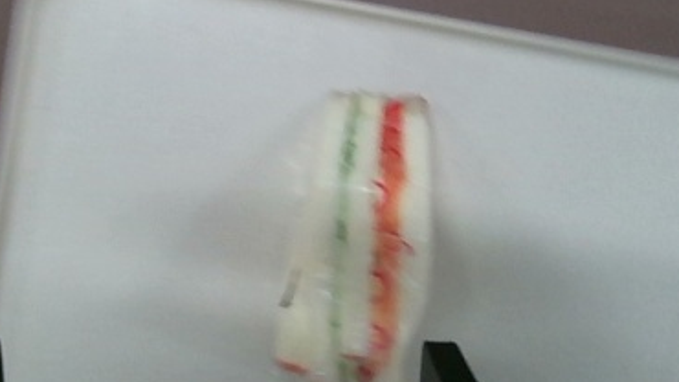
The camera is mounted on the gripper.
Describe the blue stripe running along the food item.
There is no blue stripe on the food item; its coloured stripes are green and red-orange.
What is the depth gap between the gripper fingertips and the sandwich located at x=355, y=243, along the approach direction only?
~139 millimetres.
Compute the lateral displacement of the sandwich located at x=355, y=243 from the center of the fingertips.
Right: 49 millimetres.
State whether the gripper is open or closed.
The gripper appears to be open, with its dark tips apart at the lower edge of the view.
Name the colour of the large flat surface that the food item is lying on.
The large flat surface is white.
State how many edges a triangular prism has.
A triangular prism has nine edges.
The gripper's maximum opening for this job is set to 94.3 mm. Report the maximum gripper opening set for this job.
The maximum gripper opening is set to 94.3 mm.
